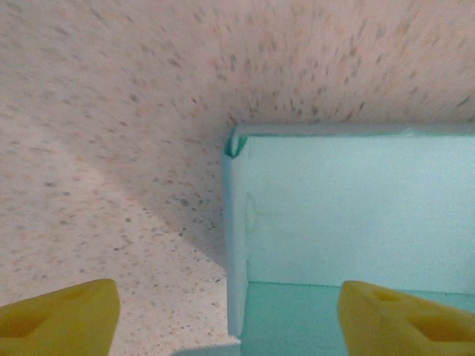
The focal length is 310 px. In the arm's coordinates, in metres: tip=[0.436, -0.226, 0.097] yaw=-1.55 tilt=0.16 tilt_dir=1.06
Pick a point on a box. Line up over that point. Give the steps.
Box: pixel (330, 205)
Spot straight below the gripper: (249, 190)
Error right in the image ~ 0.044 m
Error up in the image ~ -0.007 m
Image right, in the arm's axes = (cos(yaw), sin(yaw)) = (cos(-1.55), sin(-1.55)) = (0.021, -1.000)
Image up, in the arm's axes = (-sin(yaw), cos(yaw)) = (1.000, 0.021)
Move = error right * image right + error up * image up = 0.044 * (0.021, -1.000) + (-0.007) * (1.000, 0.021) = (-0.006, -0.044) m
Target = tip + move = (0.436, -0.226) + (-0.006, -0.044) = (0.430, -0.270) m
Length of the move = sqrt((-0.006)**2 + (-0.044)**2) = 0.044 m
Lined up to begin with (within 0.02 m)? 0.044 >= 0.02, so no
